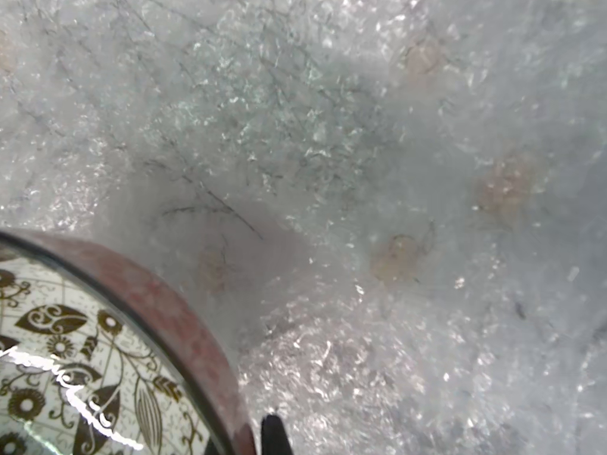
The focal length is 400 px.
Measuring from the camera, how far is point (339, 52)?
0.118m

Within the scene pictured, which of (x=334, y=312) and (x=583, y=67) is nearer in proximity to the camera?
(x=583, y=67)

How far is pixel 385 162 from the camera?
125 millimetres

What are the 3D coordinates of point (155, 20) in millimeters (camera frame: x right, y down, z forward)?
(-48, -62, 121)

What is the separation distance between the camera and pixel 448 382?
0.141m

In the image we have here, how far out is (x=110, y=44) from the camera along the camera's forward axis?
0.124 m

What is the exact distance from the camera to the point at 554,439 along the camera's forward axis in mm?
141

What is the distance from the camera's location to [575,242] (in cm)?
12.5

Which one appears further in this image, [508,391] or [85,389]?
[508,391]

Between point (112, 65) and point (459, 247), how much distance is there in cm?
12.4

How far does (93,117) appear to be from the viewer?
13.1 cm

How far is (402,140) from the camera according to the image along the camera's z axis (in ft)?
0.402

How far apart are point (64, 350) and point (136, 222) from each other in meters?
0.047

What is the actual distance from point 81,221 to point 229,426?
104 millimetres

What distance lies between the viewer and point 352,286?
0.136 meters

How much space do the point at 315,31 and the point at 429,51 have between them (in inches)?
1.25

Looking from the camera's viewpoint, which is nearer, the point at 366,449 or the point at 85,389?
the point at 85,389

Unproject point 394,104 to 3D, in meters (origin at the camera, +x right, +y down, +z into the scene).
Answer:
(0.025, -0.033, 0.120)

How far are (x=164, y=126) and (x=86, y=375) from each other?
7.9cm

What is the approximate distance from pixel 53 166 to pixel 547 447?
0.624ft

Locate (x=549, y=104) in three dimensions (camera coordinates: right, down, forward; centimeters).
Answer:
(6.3, -3.1, 11.6)
